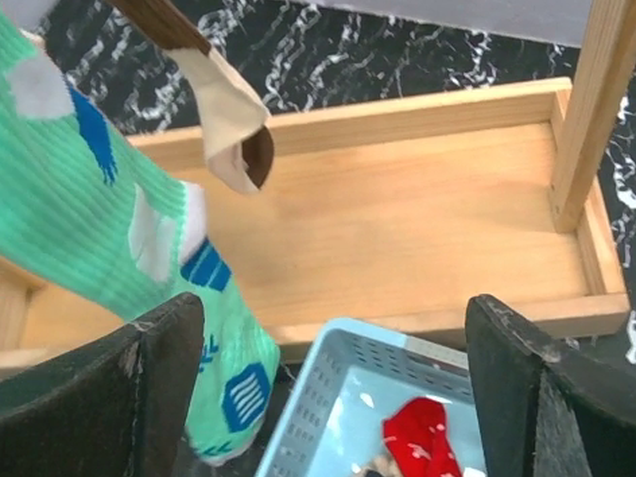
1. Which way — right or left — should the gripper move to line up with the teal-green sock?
Left
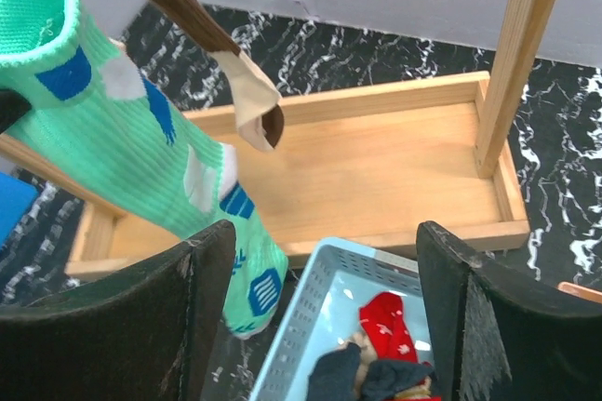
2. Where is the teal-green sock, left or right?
Left
